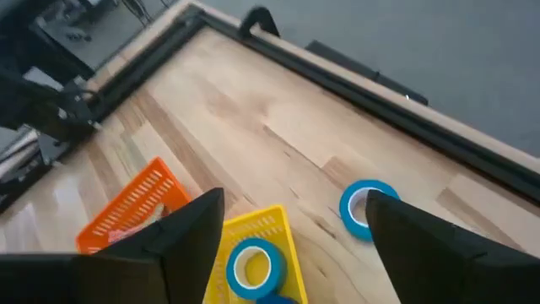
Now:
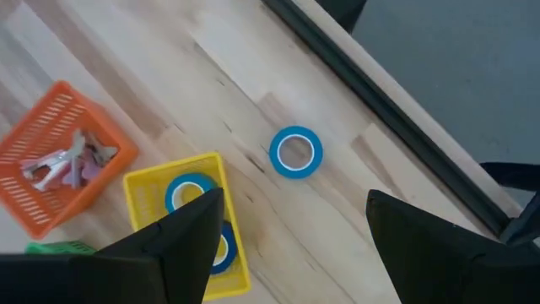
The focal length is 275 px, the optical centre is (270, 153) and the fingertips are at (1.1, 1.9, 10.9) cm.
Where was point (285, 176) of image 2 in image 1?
[360, 238]
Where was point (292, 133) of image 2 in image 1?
[361, 186]
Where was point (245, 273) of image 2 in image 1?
out of view
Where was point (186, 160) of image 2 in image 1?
[250, 214]
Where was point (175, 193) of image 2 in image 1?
[238, 262]
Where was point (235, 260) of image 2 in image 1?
out of view
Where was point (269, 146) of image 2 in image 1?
[338, 204]
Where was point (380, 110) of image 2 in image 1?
[471, 157]
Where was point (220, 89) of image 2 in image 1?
[286, 159]
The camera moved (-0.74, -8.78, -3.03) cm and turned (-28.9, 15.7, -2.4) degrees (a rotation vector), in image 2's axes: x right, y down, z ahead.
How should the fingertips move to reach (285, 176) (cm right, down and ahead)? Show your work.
Match in image 1: (360, 238)
Lens distortion: small
Corrected for the turn = (360, 238) rotated by (28.9, -15.7, 2.4) degrees = (278, 96)
Shift in y = 96 − 176 = -80 px
Pixels from centre = 96 − 153 = -57 px
Depth = (focal length × move down − pixels from centre × move ahead) ÷ shift = (275 × (-8.78) − (-57) × (-3.03)) ÷ (-80) = (-2414.5 − 172.71) ÷ (-80) = -2587.21 ÷ (-80) = 32.3 cm
Right of the camera = (x − centre x) × depth ÷ focal length = (285 − 270) × 32.3 ÷ 275 = 1.8 cm
Down from the camera = (y − centre y) × depth ÷ focal length = (176 − 153) × 32.3 ÷ 275 = 2.7 cm
From the fingertips = (right, down, depth) − fingertips = (1.8, 2.7, 32.3) − (1.1, 1.9, 10.9) = (0.7, 0.8, 21.4) cm
Between the fingers? no
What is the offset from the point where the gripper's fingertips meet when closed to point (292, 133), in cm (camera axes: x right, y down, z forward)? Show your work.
Match in image 1: (361, 186)
Lens distortion: small
Corrected for the turn = (361, 186) rotated by (28.9, -15.7, 2.4) degrees = (286, 45)
Shift in y = 45 − 133 = -88 px
Pixels from centre = 45 − 153 = -108 px
Depth = (focal length × move down − pixels from centre × move ahead) ÷ shift = (275 × (-8.78) − (-108) × (-3.03)) ÷ (-88) = (-2414.5 − 327.24) ÷ (-88) = -2741.74 ÷ (-88) = 31.2 cm
Right of the camera = (x − centre x) × depth ÷ focal length = (292 − 270) × 31.2 ÷ 275 = 2.5 cm
Down from the camera = (y − centre y) × depth ÷ focal length = (133 − 153) × 31.2 ÷ 275 = -2.3 cm
From the fingertips = (right, down, depth) − fingertips = (2.5, -2.3, 31.2) − (1.1, 1.9, 10.9) = (1.4, -4.2, 20.3) cm
Between the fingers? no
